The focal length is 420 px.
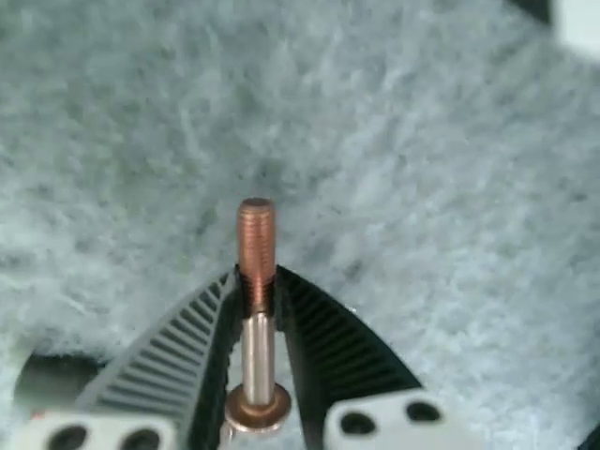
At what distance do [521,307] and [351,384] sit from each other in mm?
93

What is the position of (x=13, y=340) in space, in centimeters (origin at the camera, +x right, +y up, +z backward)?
(-10.0, -4.0, -14.9)

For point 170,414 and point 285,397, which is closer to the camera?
point 170,414

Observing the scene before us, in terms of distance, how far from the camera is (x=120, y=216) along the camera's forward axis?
12.6 centimetres

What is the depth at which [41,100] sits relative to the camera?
0.107 m

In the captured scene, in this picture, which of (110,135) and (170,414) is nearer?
(170,414)

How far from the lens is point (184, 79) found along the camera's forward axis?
10.6 cm

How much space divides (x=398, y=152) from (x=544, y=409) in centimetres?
13.4

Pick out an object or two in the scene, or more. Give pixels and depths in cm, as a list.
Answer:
- bolt [255,234]: 11.2 cm

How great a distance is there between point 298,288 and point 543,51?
8.6 centimetres

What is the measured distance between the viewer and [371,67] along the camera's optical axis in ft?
0.350

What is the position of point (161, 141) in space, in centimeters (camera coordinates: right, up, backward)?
(-3.7, 2.3, -11.4)

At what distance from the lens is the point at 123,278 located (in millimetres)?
138

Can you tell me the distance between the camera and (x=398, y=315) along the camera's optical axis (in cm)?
14.9

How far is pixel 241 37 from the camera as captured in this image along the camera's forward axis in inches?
3.99

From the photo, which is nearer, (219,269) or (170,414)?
(170,414)

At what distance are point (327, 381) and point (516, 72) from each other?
88 millimetres

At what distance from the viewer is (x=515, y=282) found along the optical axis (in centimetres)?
14.3
